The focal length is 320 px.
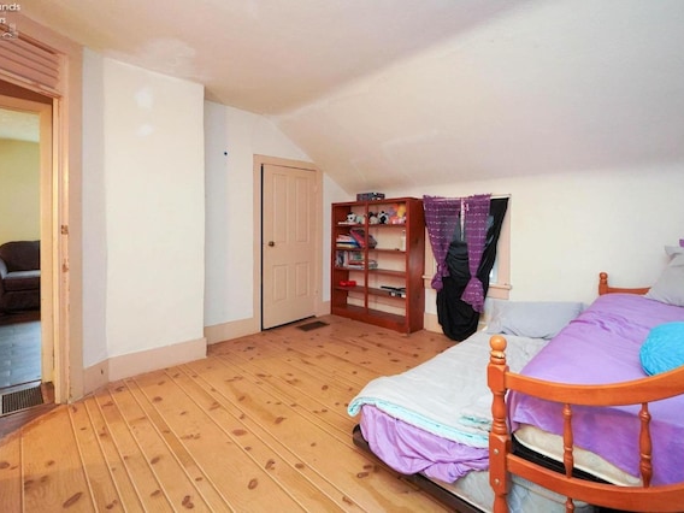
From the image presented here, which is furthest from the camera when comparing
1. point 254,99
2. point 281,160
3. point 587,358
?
point 281,160

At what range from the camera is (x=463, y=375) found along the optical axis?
1.91 m

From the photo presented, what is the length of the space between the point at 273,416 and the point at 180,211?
1899 millimetres

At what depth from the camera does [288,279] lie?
13.7 feet

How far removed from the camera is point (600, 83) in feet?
6.56

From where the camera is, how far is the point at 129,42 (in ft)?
7.64

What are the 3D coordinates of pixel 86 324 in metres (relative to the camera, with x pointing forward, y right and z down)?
(2.48, -1.86, 0.50)

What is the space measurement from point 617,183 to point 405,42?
206cm

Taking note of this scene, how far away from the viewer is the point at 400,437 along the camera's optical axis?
4.94 feet

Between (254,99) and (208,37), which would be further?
(254,99)

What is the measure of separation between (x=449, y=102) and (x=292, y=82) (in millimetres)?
1377

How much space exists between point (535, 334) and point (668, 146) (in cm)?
167

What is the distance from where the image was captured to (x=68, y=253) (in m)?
2.32

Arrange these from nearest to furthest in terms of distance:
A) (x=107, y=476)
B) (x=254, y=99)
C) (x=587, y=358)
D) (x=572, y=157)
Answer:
(x=587, y=358), (x=107, y=476), (x=572, y=157), (x=254, y=99)

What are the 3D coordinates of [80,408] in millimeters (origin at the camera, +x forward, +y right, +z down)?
(2254, -1732, 1012)

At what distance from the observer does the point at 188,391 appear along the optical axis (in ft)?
8.11

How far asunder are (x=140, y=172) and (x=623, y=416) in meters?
3.26

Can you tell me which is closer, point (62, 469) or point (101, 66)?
point (62, 469)

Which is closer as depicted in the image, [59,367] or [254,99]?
[59,367]

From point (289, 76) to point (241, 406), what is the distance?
2.61 meters

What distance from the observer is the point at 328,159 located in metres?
4.17

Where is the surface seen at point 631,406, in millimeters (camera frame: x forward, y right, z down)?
(974, 914, 472)

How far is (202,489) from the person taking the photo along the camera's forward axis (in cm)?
154
